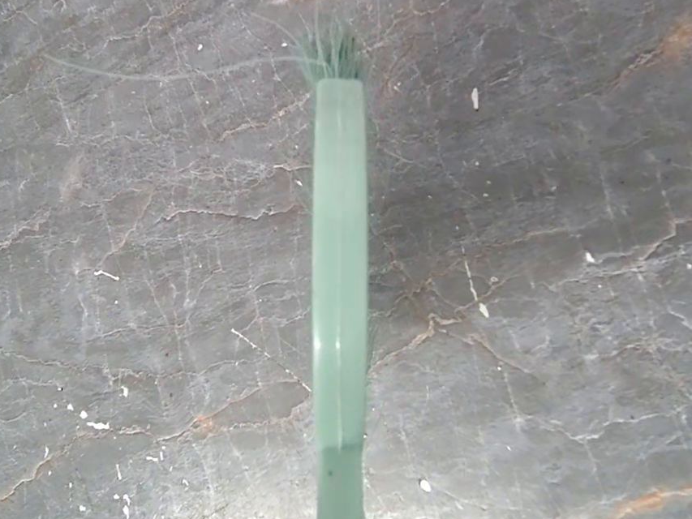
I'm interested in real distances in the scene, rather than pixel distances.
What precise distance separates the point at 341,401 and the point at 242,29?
0.234 meters

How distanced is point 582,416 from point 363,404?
17.4cm

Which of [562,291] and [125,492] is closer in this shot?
[562,291]

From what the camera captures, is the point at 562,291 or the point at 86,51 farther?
the point at 86,51

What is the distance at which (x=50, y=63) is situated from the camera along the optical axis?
0.996 feet

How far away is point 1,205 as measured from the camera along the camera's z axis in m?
0.307

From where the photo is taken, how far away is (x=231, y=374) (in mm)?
270

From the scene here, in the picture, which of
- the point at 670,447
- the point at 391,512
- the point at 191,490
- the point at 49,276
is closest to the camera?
the point at 670,447

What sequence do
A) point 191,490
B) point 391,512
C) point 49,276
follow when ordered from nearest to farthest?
point 391,512 < point 191,490 < point 49,276

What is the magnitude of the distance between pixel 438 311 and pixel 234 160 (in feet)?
0.404

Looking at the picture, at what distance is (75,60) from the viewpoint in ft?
0.982

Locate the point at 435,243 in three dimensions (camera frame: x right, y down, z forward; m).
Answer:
(0.040, -0.007, 0.249)

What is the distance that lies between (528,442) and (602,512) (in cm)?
3.8

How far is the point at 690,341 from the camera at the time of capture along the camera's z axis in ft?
0.733

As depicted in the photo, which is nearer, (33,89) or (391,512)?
(391,512)

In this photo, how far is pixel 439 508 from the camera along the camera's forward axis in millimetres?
244

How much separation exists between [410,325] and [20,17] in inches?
10.92

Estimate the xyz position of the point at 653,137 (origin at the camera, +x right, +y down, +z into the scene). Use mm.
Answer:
(128, -48, 229)

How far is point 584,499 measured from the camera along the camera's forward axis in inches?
9.06

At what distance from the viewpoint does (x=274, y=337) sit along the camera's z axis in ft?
0.870

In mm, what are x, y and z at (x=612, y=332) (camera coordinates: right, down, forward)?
(111, 29, 230)

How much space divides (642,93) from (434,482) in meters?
0.181

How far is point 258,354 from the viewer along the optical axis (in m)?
0.267
